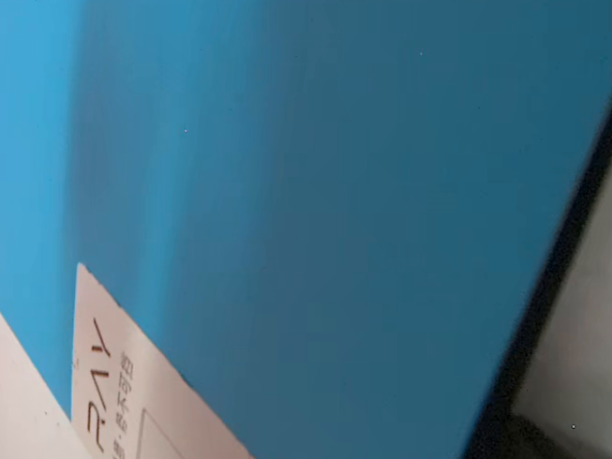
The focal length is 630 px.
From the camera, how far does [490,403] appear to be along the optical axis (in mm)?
106

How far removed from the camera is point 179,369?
0.502 ft

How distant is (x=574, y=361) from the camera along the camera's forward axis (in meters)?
0.102

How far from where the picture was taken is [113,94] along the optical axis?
0.138m

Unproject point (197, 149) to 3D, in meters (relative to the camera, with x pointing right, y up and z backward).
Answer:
(-0.022, 0.015, -0.125)

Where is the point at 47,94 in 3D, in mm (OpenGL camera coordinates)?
(-71, 34, -160)

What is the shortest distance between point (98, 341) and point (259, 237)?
8.0cm

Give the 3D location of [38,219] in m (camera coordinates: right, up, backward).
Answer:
(-0.082, 0.002, -0.185)

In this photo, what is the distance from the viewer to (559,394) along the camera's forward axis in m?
0.106

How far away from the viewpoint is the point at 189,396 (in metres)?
0.155

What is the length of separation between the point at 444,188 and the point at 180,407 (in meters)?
0.093

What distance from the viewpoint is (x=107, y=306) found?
0.551 feet

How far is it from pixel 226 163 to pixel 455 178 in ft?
0.145

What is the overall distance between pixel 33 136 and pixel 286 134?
0.099 meters

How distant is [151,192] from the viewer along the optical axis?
0.457ft

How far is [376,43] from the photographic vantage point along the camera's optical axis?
9.2 centimetres
